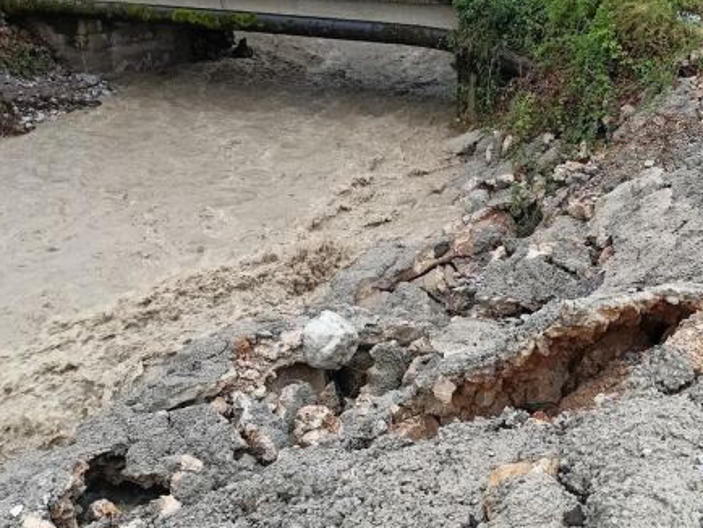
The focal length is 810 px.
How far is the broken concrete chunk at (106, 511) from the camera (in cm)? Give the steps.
Edge pixels: (88, 513), (121, 513)
Actual span: about 28.9 cm
Span in pixels = 121 - 88 = 33 px
Depth = focal length * actual span / span in pixels = 810 * 28.9 / 33 = 709.4 cm
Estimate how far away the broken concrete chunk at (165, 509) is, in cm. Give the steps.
Edge pixels: (154, 514), (180, 501)
Actual span: about 24.9 cm
Span in pixels = sqrt((180 - 154)^2 + (514 - 501)^2) = 29 px
Depth = focal length * actual span / span in pixels = 810 * 24.9 / 29 = 695.5 cm
